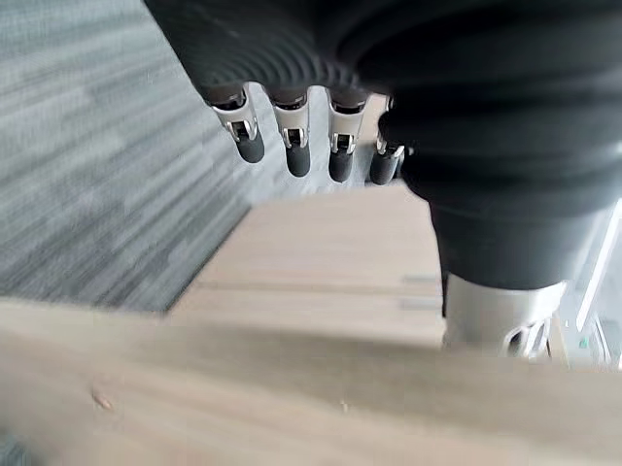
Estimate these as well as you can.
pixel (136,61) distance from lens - 75cm
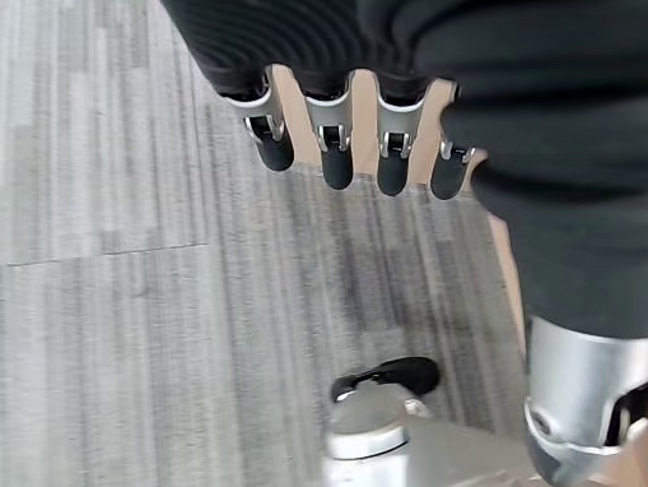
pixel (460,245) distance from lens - 70cm
